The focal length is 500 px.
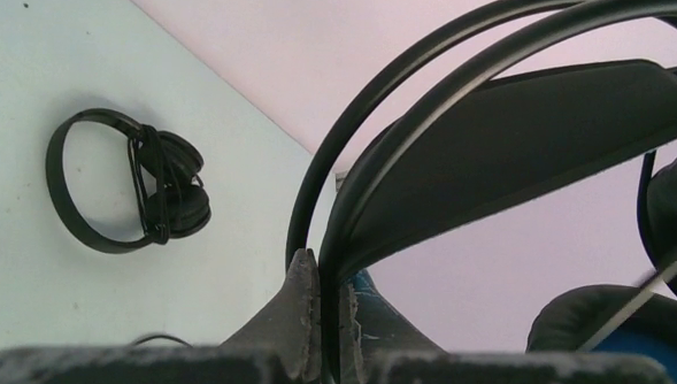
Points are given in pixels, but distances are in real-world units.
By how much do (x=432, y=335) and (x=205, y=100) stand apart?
22.29 inches

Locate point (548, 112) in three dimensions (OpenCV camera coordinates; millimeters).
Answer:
(53, -20, 124)

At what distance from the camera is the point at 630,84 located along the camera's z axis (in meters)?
0.12

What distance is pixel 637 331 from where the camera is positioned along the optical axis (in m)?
0.22

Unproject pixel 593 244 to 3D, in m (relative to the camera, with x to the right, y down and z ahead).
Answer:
(0.431, 0.089, 0.827)

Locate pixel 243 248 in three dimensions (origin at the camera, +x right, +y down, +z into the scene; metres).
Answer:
(-0.137, 0.082, 0.712)

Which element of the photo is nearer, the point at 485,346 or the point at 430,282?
the point at 485,346

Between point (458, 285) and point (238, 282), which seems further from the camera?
point (458, 285)

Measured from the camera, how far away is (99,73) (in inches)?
21.53

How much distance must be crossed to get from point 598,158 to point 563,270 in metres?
0.80

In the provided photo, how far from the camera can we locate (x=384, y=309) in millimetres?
98

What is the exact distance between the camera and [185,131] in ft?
2.16

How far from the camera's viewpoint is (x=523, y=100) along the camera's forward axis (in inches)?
4.99

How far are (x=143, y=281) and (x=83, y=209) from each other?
101 mm

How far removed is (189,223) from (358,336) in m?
0.49

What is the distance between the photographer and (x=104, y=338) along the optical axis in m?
0.48

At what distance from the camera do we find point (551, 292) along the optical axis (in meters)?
0.83

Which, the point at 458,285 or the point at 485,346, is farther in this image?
the point at 458,285

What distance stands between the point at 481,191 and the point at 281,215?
2.379 ft

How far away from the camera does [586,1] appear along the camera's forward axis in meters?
0.12

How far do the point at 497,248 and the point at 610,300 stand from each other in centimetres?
70.9

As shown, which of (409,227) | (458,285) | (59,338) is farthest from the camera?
(458,285)

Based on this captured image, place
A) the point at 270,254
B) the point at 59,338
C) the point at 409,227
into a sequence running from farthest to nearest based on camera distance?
the point at 270,254 > the point at 59,338 > the point at 409,227
